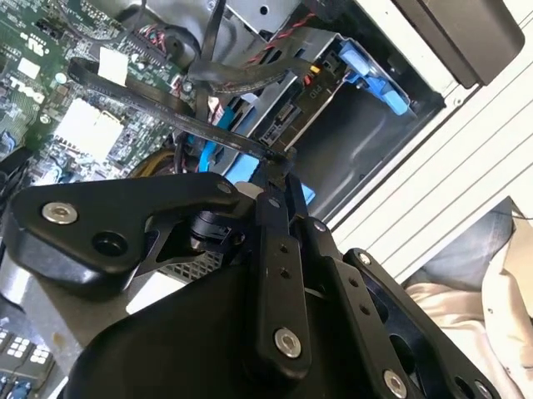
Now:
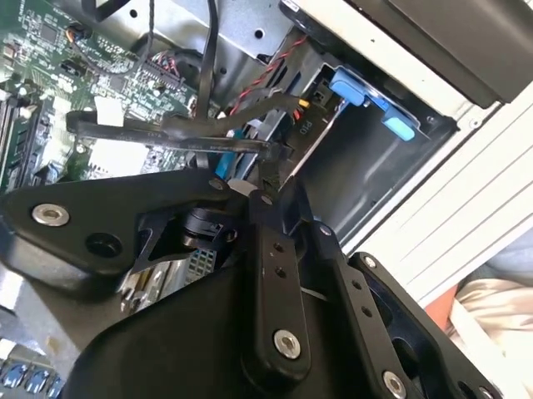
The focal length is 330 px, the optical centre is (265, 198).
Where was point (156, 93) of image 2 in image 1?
[140, 67]
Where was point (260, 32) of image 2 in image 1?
[265, 9]
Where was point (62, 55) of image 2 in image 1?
[36, 13]
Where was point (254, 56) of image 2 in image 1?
[256, 32]
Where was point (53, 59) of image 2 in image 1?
[25, 16]
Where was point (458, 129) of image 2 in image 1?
[444, 105]
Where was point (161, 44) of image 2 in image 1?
[148, 19]
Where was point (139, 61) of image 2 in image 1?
[125, 32]
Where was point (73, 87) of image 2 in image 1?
[45, 50]
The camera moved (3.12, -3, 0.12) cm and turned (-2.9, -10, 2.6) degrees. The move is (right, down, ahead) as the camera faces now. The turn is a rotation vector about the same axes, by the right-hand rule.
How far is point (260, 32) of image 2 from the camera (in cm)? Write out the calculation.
Match in image 1: (265, 9)
Lens distortion: small
Without the rotation = (265, 9) rotated by (2.9, 10, -2.6) degrees = (315, -18)
Disparity in x = 315 - 260 = 55 px
Pixels from centre = 315 - 265 = 50 px
Depth = (focal length * move right - pixels from centre * move ahead) / disparity = (330 * 3.12 - 50 * 0.12) / 55 = (1029.6 - 6) / 55 = 1023.6 / 55 = 18.6 cm
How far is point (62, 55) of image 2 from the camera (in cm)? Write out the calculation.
Match in image 1: (36, 13)
Lens distortion: small
Without the rotation = (36, 13) rotated by (2.9, 10, -2.6) degrees = (100, 19)
Disparity in x = 100 - 62 = 38 px
Pixels from centre = 100 - 265 = -165 px
Depth = (focal length * move right - pixels from centre * move ahead) / disparity = (330 * 3.12 - (-165) * 0.12) / 38 = (1029.6 - (-19.8)) / 38 = 1049.4 / 38 = 27.6 cm
